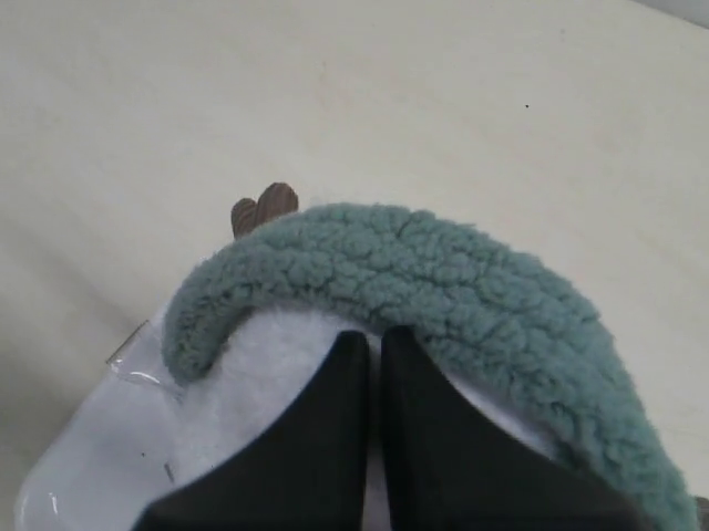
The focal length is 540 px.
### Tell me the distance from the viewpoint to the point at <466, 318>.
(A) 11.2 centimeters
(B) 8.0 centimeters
(A)

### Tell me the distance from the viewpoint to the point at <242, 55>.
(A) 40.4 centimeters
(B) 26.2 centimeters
(A)

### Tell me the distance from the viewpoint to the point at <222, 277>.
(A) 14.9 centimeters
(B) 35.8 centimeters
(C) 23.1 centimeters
(A)

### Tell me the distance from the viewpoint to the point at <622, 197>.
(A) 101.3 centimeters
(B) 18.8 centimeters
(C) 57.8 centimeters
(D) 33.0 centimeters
(D)

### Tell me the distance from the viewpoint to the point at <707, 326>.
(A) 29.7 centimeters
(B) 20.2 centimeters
(A)

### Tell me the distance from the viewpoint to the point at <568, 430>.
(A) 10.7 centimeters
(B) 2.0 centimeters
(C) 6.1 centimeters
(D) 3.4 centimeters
(A)

